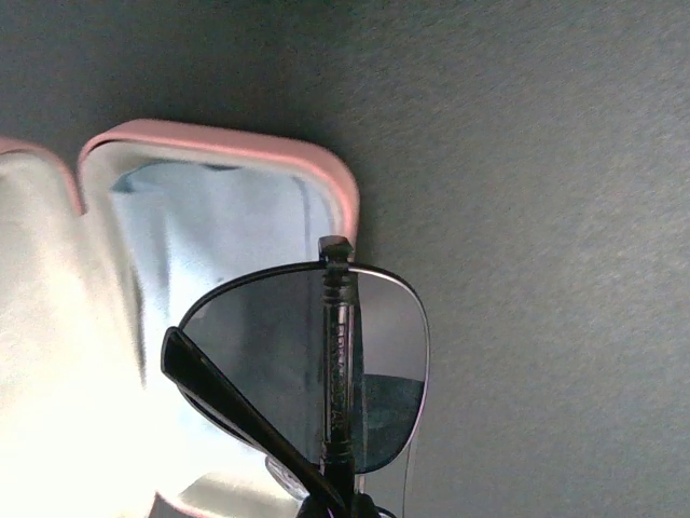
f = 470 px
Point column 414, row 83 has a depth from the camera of 10.4 cm.
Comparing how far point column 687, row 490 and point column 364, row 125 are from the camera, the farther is point column 687, row 490.
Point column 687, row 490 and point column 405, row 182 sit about 14.2 cm from each other.
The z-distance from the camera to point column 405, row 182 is 11.7 cm.
